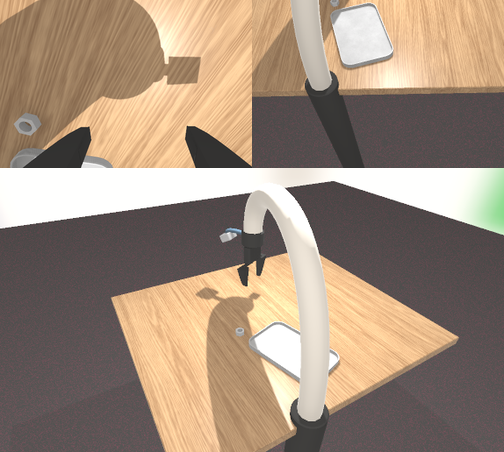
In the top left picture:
Measured sideways from the fingers, the position of the nut is 159 millimetres to the left.
